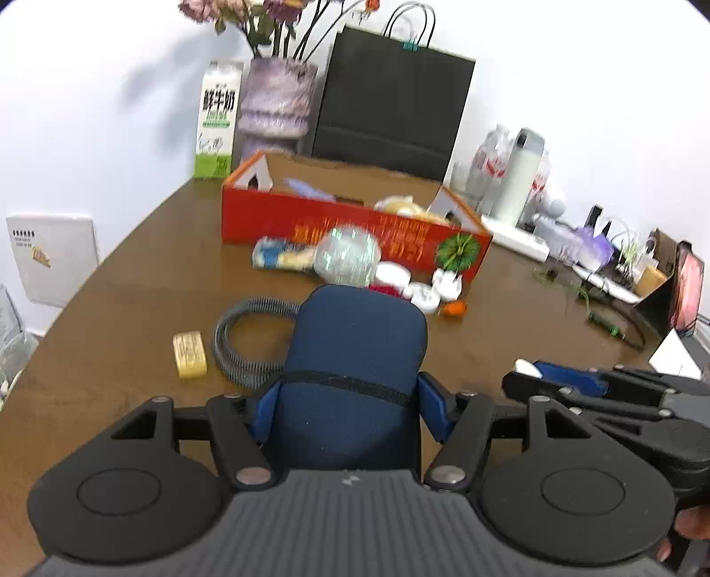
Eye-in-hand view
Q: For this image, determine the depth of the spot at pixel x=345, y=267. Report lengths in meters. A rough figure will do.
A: 0.31 meters
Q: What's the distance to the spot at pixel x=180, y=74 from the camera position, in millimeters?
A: 520 millimeters
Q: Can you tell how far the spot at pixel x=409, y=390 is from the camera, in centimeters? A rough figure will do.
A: 13 centimeters
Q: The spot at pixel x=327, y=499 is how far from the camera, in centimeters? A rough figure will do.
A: 5 centimeters
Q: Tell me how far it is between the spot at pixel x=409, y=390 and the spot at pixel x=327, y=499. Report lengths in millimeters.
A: 84 millimeters
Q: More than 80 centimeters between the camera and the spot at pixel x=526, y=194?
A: no
